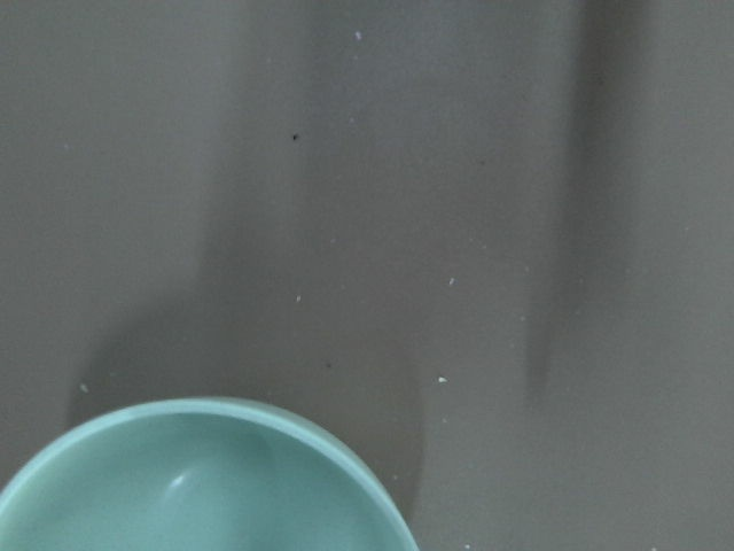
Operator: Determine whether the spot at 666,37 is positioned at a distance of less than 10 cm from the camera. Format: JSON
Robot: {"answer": false}
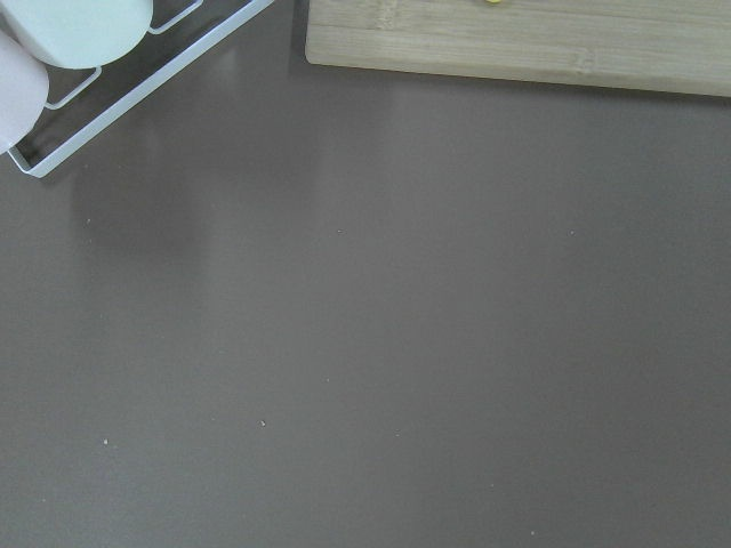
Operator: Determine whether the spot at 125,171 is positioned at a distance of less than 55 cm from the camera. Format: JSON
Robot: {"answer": true}
